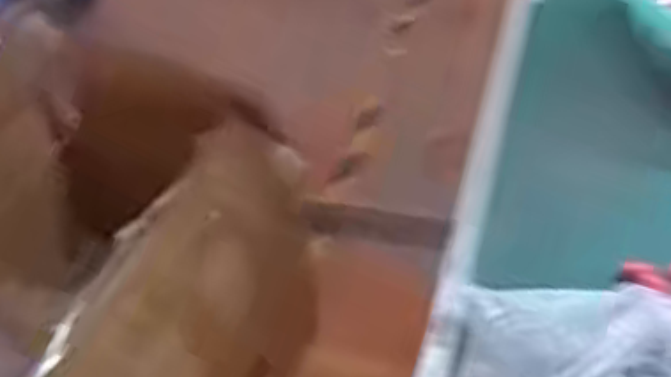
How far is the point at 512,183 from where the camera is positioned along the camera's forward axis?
0.899m

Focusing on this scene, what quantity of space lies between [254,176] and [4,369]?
0.409 meters

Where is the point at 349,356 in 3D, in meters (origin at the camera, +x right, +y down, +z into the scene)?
(0.027, 0.299, 1.994)

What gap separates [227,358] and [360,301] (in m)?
0.641

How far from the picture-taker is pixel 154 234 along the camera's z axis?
124.1 cm

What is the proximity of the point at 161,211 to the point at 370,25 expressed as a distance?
3.650 ft

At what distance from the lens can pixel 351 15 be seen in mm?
2290

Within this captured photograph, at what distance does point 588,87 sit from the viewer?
0.958 m

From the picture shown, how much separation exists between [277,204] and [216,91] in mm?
283

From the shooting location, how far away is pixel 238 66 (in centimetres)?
241.7

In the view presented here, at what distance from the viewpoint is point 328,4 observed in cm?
231.1

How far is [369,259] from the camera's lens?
1.985 meters

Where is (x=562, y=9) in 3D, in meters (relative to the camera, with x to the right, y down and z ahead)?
(0.216, -0.170, 1.034)

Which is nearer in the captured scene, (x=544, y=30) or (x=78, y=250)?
(x=544, y=30)

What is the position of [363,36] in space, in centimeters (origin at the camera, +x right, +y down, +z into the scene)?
(5.9, -31.7, 228.6)

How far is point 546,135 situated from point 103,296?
52.6cm

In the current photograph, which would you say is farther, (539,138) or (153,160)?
(153,160)

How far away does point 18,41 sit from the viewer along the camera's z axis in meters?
1.506

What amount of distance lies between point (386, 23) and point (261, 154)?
0.905m

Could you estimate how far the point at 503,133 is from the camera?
3.067 feet
